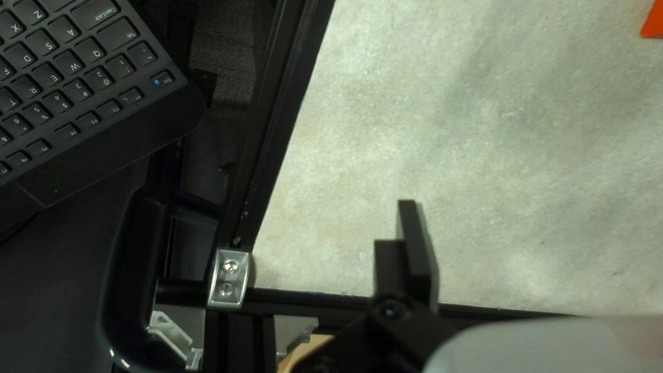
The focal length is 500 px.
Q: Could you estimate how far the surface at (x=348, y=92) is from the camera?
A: 233 mm
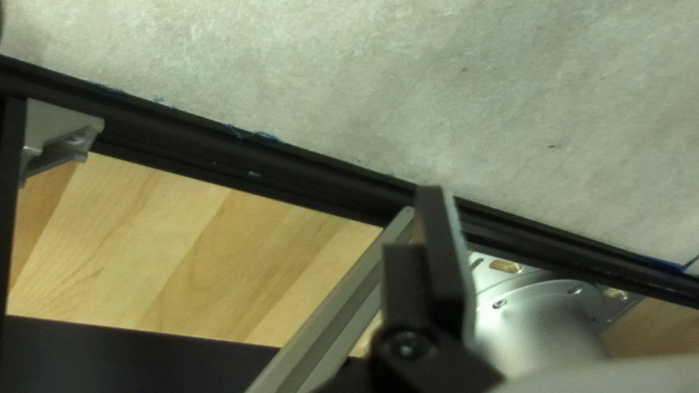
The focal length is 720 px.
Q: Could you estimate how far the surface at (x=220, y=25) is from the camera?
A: 277 mm
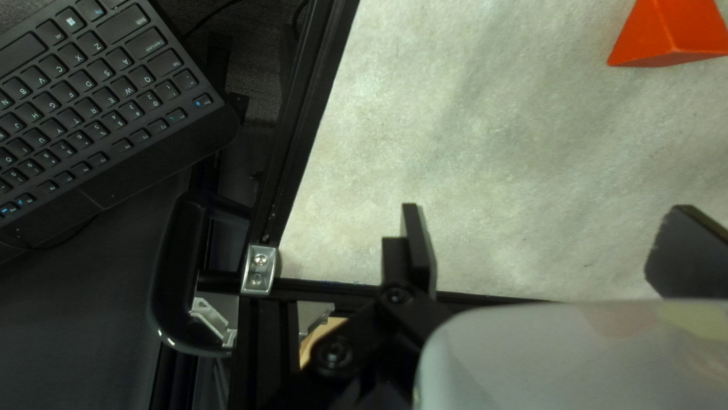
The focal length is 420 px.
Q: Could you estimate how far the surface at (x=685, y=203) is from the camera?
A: 340 mm
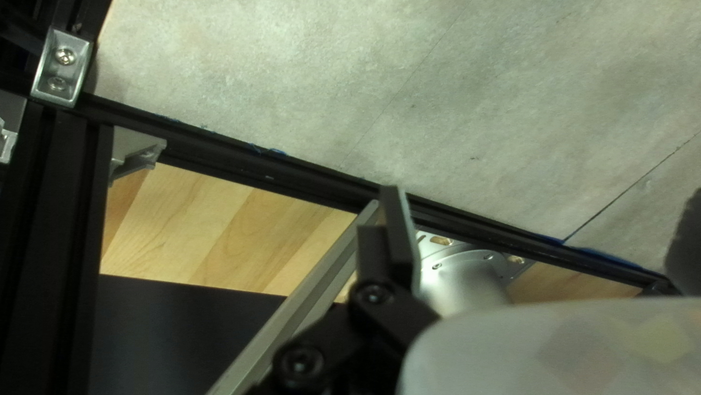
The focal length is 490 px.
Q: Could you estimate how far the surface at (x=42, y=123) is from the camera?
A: 222 mm
